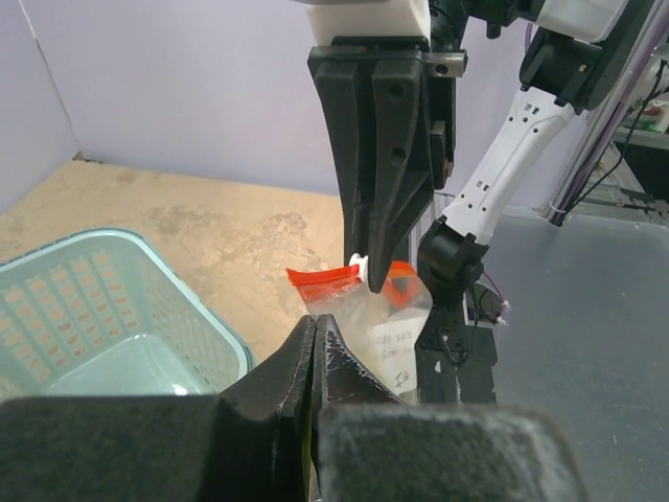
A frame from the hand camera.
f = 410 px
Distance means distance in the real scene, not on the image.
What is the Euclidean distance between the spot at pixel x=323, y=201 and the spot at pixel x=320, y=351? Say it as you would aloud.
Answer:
Seventy-four centimetres.
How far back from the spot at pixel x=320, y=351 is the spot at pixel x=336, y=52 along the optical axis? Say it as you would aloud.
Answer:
Ten centimetres.
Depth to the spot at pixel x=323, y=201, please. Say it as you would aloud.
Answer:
Eighty-three centimetres.
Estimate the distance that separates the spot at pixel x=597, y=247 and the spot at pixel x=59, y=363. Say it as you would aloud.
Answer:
Ninety centimetres.
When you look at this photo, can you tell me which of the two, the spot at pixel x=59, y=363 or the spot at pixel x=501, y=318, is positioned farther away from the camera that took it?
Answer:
The spot at pixel x=501, y=318.
